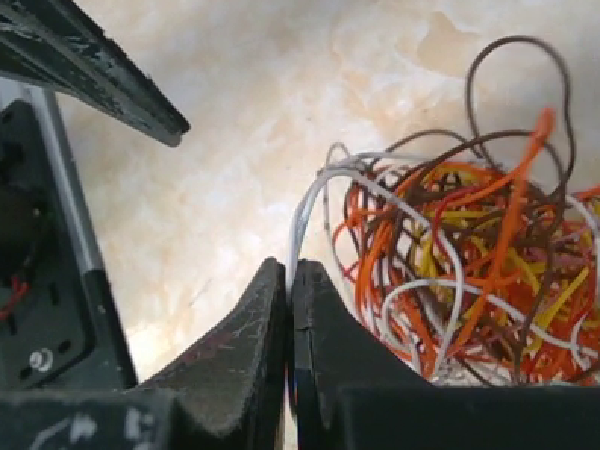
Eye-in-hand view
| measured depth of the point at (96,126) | 0.44 m. |
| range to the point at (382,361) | 0.09 m. |
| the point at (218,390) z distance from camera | 0.08 m. |
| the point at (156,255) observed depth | 0.39 m. |
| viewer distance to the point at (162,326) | 0.38 m. |
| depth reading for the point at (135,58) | 0.43 m. |
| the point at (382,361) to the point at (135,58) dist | 0.39 m. |
